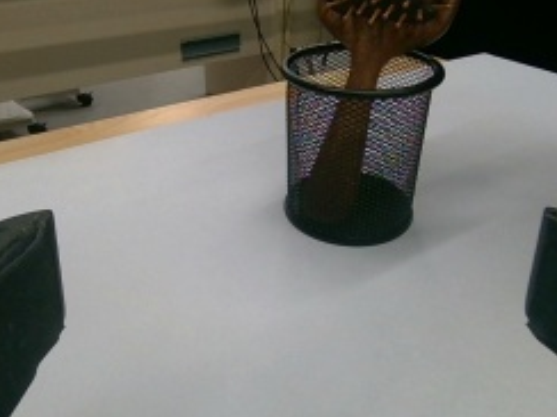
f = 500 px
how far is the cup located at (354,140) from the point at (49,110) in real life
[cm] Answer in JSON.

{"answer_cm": 200.4}

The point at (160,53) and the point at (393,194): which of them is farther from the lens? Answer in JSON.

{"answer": "point at (160,53)"}

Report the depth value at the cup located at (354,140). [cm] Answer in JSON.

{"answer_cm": 26.7}

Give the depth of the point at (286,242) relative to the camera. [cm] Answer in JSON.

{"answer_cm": 30.1}

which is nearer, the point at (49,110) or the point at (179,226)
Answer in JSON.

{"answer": "point at (179,226)"}

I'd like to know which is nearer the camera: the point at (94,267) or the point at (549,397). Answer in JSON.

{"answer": "point at (549,397)"}

